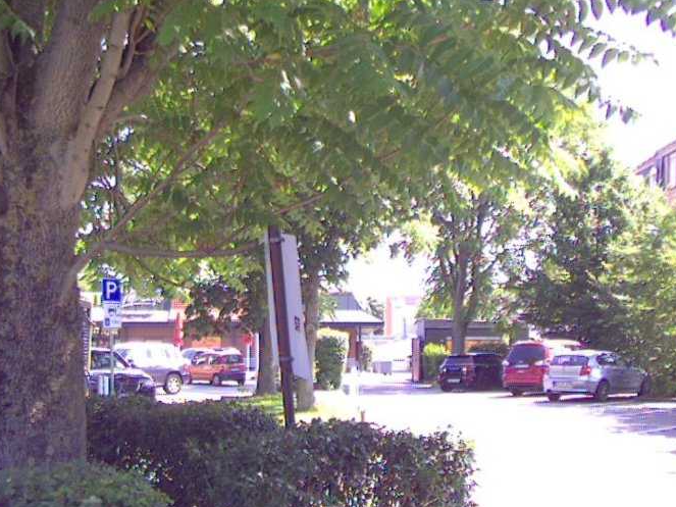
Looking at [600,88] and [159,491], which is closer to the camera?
[600,88]

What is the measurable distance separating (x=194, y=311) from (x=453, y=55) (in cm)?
1879

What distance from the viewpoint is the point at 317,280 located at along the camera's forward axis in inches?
859

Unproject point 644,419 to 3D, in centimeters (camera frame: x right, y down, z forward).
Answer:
(588, 313, 2009)

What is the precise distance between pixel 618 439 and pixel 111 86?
43.6ft

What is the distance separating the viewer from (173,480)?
17.7 ft

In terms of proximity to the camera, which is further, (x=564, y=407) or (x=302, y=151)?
(x=564, y=407)

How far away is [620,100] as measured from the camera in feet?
14.0

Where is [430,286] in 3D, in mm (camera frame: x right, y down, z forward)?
(4132, 1512, 46927)

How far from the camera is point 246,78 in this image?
3367mm

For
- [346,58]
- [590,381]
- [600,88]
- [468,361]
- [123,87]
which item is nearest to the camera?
[346,58]

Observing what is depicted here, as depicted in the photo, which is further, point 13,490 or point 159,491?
point 159,491

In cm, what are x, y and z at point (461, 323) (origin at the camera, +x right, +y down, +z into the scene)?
(616, 352, 5236)

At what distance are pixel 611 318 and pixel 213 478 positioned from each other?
3474 centimetres

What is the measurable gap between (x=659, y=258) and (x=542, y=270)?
12.5 meters

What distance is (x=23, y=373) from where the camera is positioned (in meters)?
4.41

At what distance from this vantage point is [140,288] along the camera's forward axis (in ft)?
26.3

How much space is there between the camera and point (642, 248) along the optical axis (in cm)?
2978

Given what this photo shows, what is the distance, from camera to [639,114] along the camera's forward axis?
4.31 m

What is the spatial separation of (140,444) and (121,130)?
2295 millimetres

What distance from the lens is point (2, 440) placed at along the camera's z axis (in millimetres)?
4335

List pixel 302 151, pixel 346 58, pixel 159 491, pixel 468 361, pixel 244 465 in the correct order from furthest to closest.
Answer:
pixel 468 361 → pixel 159 491 → pixel 302 151 → pixel 244 465 → pixel 346 58

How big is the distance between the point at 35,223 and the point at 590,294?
3475 centimetres
